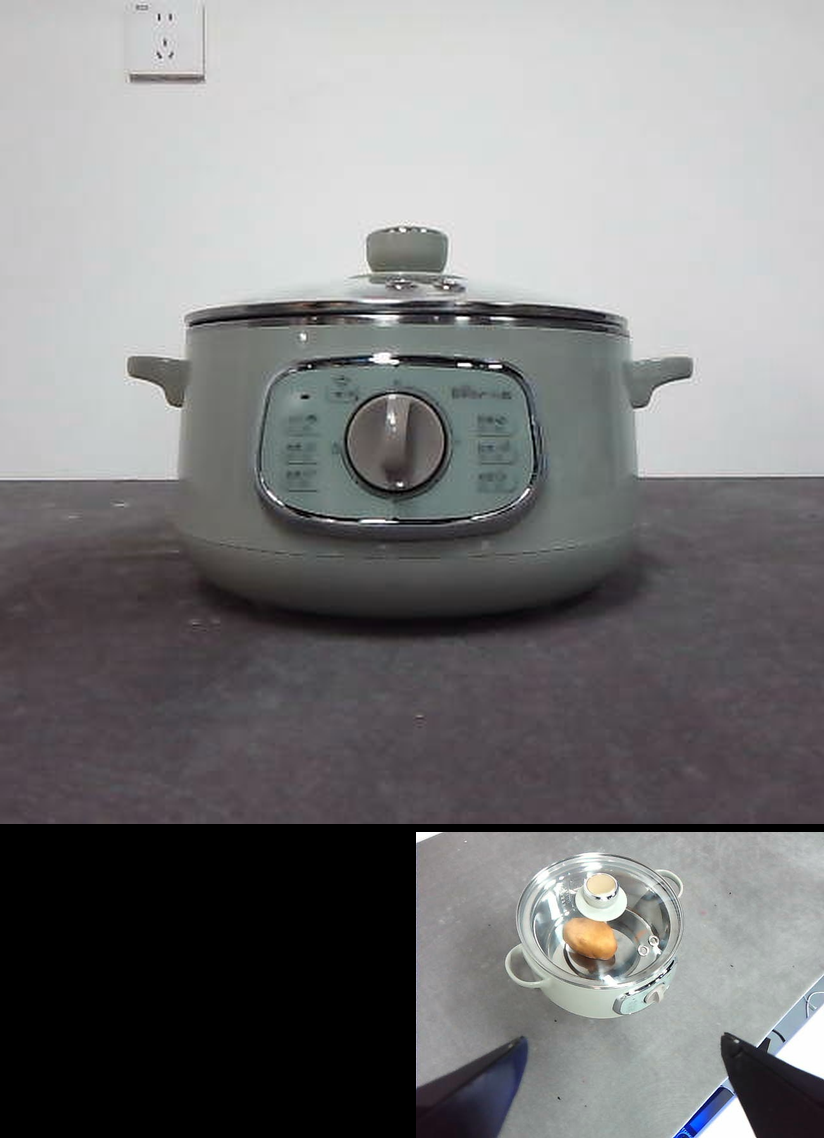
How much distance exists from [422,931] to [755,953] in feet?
2.131

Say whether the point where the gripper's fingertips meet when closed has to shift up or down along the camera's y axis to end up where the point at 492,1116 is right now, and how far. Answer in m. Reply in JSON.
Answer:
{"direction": "down", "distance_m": 0.019}

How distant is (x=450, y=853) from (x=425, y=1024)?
0.395 meters

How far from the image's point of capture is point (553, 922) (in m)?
0.472

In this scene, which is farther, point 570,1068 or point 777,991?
point 777,991

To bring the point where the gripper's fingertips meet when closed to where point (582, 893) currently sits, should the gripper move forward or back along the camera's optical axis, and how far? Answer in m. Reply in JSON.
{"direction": "forward", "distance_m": 0.255}

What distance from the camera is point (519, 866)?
63.6cm

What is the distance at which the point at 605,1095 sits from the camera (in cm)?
45.0

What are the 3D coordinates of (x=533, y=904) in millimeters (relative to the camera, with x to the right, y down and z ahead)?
(-134, -119, 424)

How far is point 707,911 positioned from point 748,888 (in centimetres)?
12.5

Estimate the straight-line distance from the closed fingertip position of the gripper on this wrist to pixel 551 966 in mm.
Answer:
274

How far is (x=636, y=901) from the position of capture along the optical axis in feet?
1.624

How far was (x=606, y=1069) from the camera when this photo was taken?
1.529 feet

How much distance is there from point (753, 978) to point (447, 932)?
0.592 meters

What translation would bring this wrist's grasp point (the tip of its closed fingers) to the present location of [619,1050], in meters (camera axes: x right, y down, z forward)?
(-0.010, 0.081, 0.348)

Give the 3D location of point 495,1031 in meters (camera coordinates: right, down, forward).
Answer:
(-0.212, 0.076, 0.479)

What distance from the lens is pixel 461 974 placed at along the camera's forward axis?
51.7 cm

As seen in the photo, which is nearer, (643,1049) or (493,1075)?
(493,1075)

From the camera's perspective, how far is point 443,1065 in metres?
0.450

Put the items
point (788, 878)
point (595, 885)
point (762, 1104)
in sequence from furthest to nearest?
point (788, 878) > point (595, 885) > point (762, 1104)

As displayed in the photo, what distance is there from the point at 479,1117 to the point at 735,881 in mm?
703

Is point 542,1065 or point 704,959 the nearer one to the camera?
point 542,1065

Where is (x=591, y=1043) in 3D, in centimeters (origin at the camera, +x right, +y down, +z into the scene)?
(-5.6, 9.7, 48.2)

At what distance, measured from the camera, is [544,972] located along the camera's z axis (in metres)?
0.390

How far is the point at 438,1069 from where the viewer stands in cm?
44.7

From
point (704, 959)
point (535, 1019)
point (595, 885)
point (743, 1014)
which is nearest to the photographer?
point (595, 885)

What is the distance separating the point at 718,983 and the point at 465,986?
18.11 inches
